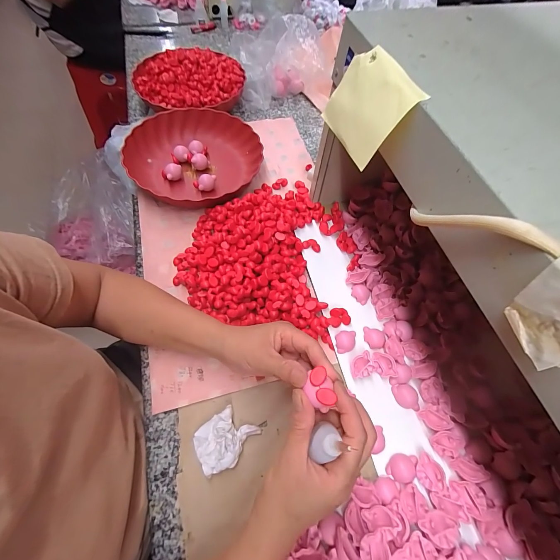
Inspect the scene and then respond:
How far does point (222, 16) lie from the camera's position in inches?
34.91

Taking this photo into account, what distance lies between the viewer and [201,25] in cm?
85.6

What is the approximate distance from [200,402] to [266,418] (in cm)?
8.7

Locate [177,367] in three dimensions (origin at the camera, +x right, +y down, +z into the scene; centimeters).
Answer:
(-13.8, 11.8, 37.3)

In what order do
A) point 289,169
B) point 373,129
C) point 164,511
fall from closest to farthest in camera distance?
point 373,129, point 164,511, point 289,169

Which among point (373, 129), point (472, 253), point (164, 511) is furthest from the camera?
point (164, 511)

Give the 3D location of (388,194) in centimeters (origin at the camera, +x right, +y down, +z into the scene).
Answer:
(18.2, -14.4, 46.3)

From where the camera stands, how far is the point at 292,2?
83.6 cm

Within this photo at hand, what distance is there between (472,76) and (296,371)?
0.978ft

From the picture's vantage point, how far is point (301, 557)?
0.279 meters

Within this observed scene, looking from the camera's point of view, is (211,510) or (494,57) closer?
(494,57)

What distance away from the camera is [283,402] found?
360mm

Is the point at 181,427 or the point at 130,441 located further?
the point at 181,427

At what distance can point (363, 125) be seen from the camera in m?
0.251

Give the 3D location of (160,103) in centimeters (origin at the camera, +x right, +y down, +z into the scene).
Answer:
(-25.5, -37.7, 58.9)

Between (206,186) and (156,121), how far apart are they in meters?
0.192

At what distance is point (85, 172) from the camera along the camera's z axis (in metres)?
1.105

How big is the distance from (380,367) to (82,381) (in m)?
0.334

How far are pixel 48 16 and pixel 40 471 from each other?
1531 millimetres

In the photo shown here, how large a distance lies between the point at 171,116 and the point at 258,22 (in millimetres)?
570

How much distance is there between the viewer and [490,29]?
27.7cm

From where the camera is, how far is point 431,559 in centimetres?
27.5

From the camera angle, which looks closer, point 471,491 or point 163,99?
point 471,491
